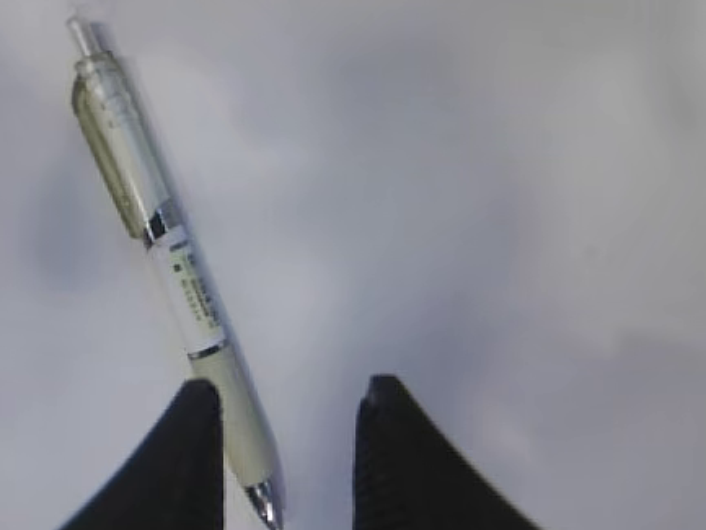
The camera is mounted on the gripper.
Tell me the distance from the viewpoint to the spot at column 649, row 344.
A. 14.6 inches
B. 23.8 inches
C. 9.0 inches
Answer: C.
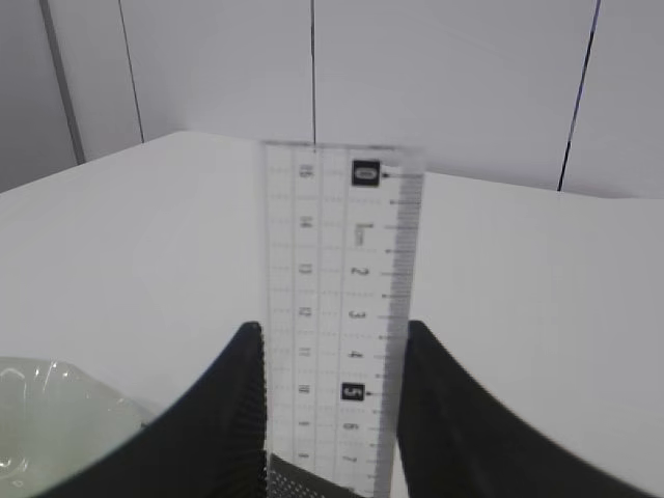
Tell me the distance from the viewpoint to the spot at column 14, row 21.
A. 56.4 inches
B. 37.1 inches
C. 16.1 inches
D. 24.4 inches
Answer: B.
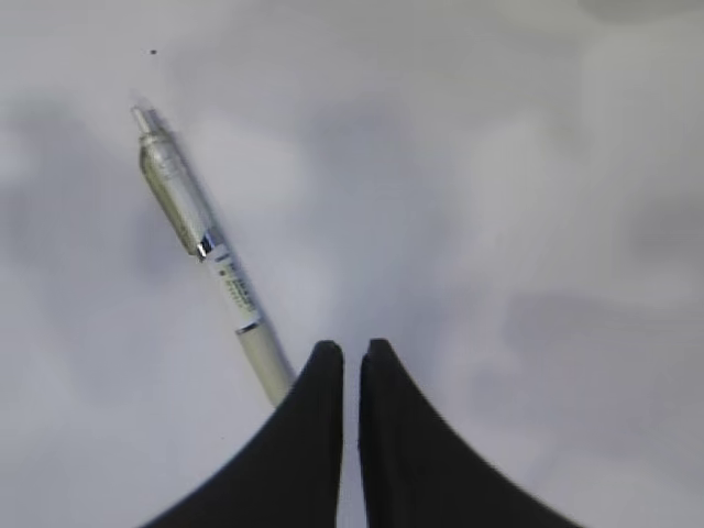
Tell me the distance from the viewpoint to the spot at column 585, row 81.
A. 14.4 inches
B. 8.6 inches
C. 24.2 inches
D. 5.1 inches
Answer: B.
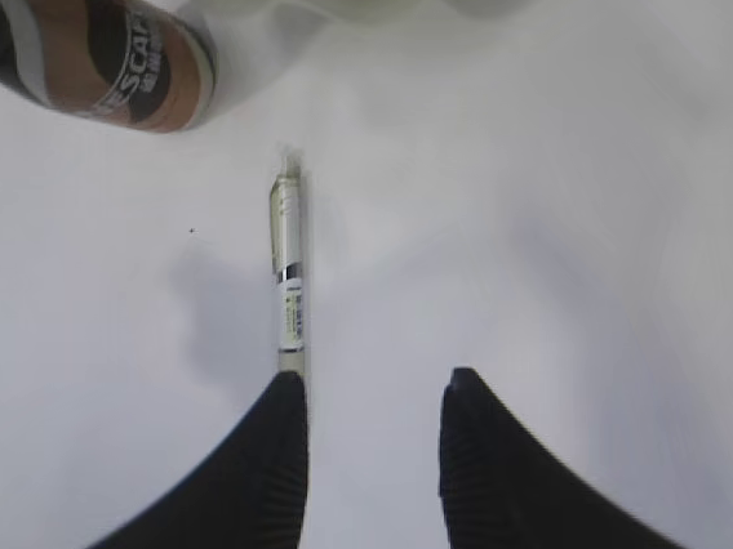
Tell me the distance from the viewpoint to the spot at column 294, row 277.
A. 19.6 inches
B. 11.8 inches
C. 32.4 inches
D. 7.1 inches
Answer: B.
